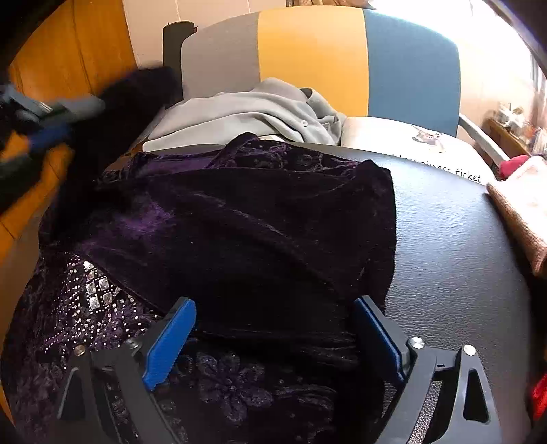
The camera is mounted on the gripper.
The grey garment seen at (253, 113) closer than point (315, 290)? Format: JSON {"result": false}
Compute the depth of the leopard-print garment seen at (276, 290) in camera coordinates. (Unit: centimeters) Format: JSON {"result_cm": null}
Estimate the distance between the camera and the dark purple velvet garment seen at (260, 219). (Unit: centimeters) Format: JSON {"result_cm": 14}
